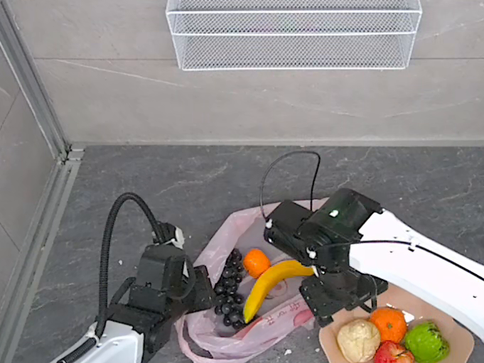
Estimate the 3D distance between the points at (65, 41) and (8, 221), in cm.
38.4
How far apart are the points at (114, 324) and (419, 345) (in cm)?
48.9
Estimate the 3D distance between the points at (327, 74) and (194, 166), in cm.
36.6
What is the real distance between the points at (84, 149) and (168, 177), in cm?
24.1
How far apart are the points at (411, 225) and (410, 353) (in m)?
0.312
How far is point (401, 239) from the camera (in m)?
0.557
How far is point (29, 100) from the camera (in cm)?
112.2
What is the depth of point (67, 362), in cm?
51.2
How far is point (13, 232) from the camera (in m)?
1.061
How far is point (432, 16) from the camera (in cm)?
101.8
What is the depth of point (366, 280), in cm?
73.0
